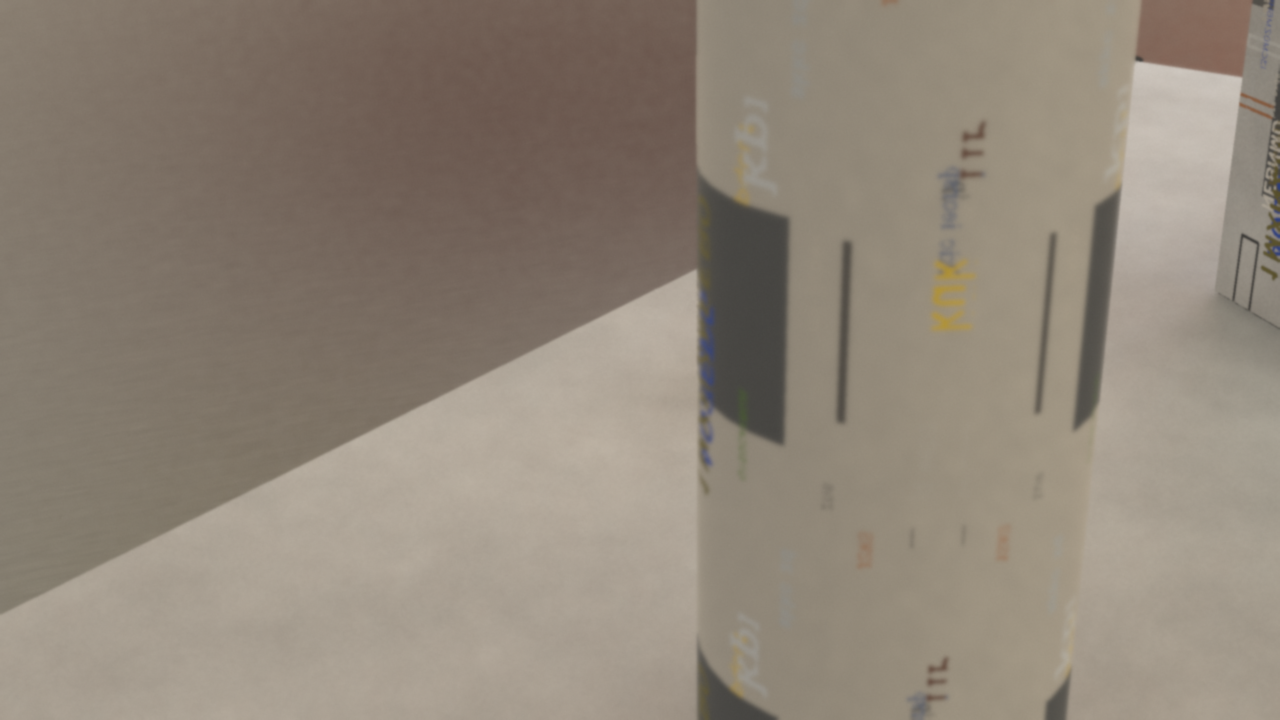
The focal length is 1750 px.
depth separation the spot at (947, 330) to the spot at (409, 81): 2.474 meters
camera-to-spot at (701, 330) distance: 0.226 meters
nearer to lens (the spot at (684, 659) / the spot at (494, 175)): the spot at (684, 659)
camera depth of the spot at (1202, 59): 2.731 meters
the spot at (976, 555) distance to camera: 0.215 meters
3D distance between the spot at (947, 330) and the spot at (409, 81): 2.540 meters
